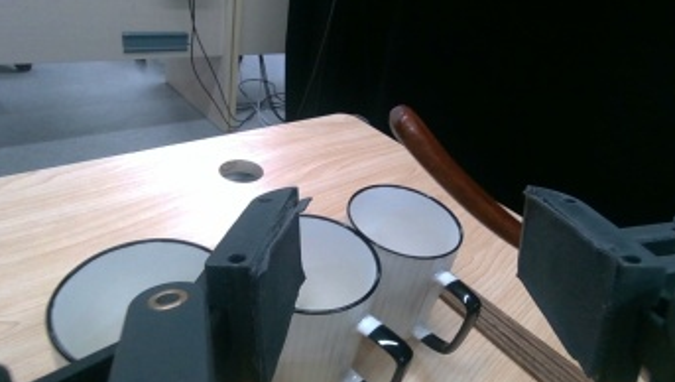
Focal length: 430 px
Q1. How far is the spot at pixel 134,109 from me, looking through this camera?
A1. About 182.5 centimeters

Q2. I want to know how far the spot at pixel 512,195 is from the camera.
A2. About 132.5 centimeters

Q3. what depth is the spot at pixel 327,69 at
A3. About 153.9 centimeters

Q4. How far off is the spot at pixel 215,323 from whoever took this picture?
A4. About 7.2 centimeters

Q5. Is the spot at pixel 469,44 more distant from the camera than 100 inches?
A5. Nope

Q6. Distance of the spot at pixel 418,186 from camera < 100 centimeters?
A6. Yep

